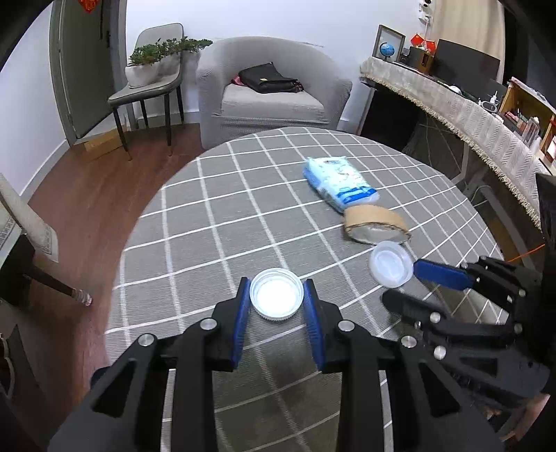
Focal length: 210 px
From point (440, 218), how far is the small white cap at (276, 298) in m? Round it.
0.24 metres

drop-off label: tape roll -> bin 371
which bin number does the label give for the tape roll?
Bin 371

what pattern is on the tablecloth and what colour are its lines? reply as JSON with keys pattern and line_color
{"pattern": "grid", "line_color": "white"}

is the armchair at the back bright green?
No, it's grey.

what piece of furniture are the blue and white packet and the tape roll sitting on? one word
Table

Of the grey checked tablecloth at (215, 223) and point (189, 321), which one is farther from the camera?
the grey checked tablecloth at (215, 223)

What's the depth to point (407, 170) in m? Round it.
0.28 metres

